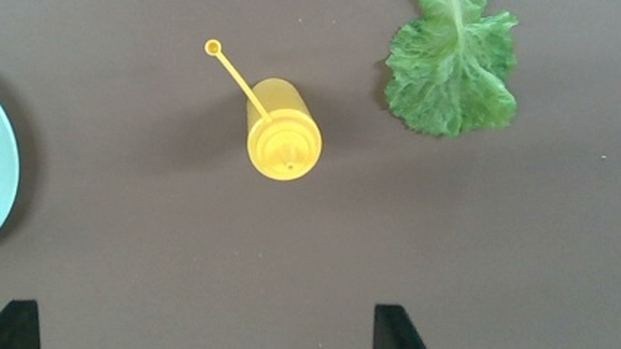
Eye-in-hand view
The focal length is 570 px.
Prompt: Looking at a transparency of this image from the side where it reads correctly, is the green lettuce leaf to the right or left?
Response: right

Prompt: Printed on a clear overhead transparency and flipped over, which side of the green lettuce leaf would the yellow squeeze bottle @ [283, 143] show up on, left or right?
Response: right

